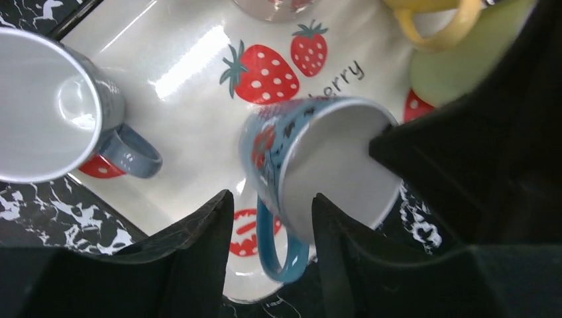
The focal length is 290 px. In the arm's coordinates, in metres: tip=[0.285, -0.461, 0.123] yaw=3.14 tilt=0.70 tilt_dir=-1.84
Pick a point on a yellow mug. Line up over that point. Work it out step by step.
Yellow mug: at (443, 40)
Where the gripper would land: (271, 195)
Gap right in the picture ≈ 0.106 m
Gap up in the picture ≈ 0.083 m
Picture right, in the arm's axes = (cos(yaw), sin(yaw)) = (cos(3.14), sin(3.14)) = (-1.000, 0.002)
Picture up, in the arm's axes = (-sin(yaw), cos(yaw)) = (-0.002, -1.000)
Move = gap right × picture right + gap up × picture up = 0.106 × (-1.000, 0.002) + 0.083 × (-0.002, -1.000) = (-0.106, -0.083) m
Target = tip + move = (0.285, -0.461) + (-0.106, -0.083) = (0.179, -0.544) m
Length of the move = √((-0.106)² + (-0.083)²) = 0.135 m
Already lined up (within 0.02 m)? 0.135 ≥ 0.02, so no
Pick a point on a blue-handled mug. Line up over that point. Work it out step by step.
Blue-handled mug: at (281, 152)
Where the gripper would land: (271, 195)
Gap right in the picture ≈ 0.003 m
Gap up in the picture ≈ 0.024 m
Picture right, in the arm's axes = (cos(yaw), sin(yaw)) = (cos(3.14), sin(3.14)) = (-1.000, 0.002)
Picture up, in the arm's axes = (-sin(yaw), cos(yaw)) = (-0.002, -1.000)
Move = gap right × picture right + gap up × picture up = 0.003 × (-1.000, 0.002) + 0.024 × (-0.002, -1.000) = (-0.003, -0.024) m
Target = tip + move = (0.285, -0.461) + (-0.003, -0.024) = (0.282, -0.485) m
Length of the move = √((-0.003)² + (-0.024)²) = 0.024 m
Already lined up (within 0.02 m)? 0.024 ≥ 0.02, so no
